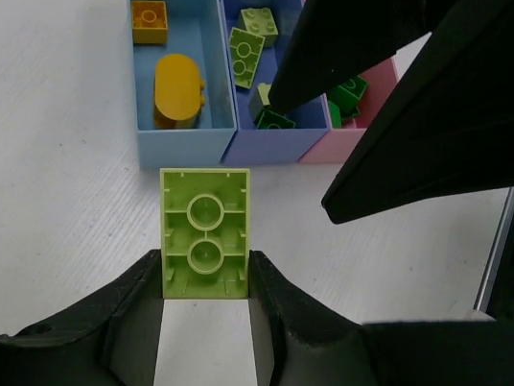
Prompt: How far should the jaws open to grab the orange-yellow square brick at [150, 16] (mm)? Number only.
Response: 32

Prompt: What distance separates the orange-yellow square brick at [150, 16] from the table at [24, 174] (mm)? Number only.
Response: 184

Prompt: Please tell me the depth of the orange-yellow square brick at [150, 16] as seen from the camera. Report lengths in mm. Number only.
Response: 348

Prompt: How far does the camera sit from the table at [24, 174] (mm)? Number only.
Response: 311

